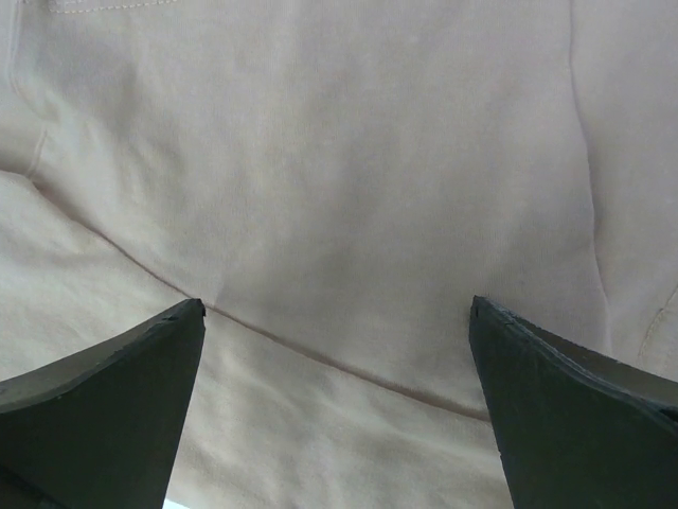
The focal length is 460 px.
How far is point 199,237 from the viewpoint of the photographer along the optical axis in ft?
0.550

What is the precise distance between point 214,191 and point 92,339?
7.7 cm

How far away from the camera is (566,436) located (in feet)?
0.284

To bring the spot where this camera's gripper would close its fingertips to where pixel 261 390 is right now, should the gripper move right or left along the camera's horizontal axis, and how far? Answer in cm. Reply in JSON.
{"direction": "left", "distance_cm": 2.8}

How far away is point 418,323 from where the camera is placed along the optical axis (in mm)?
158

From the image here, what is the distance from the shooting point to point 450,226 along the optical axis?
0.505ft

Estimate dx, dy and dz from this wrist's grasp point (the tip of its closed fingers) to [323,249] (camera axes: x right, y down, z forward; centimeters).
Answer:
(-0.5, -1.9, 1.2)

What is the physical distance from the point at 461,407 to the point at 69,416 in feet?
0.399

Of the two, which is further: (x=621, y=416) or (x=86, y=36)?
(x=86, y=36)

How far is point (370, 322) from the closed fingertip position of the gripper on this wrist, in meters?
0.017

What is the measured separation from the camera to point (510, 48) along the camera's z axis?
14.7 centimetres

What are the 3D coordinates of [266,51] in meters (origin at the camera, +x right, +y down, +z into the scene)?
(-0.025, -0.070, 0.159)

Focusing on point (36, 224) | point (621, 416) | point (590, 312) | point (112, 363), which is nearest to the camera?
point (621, 416)

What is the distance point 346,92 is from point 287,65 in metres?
0.023

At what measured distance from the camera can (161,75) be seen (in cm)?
16.5

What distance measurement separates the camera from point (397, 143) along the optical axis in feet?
0.507

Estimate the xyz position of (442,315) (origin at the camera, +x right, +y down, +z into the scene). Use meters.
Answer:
(0.035, 0.021, 0.157)

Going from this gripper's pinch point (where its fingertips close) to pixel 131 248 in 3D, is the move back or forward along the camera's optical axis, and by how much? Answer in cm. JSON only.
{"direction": "forward", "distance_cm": 2.3}

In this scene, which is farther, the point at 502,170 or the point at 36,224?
the point at 36,224

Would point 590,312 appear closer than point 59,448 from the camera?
No

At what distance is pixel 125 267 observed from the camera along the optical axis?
17.3cm

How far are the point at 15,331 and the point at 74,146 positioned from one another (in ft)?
0.256

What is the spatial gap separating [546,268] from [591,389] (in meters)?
0.079

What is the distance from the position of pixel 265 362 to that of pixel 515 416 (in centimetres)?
8.9

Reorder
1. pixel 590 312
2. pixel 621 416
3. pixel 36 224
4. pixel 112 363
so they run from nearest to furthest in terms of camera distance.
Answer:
pixel 621 416, pixel 112 363, pixel 590 312, pixel 36 224

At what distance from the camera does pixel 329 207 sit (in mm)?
160

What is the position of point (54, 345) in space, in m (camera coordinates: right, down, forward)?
(-0.112, 0.036, 0.179)
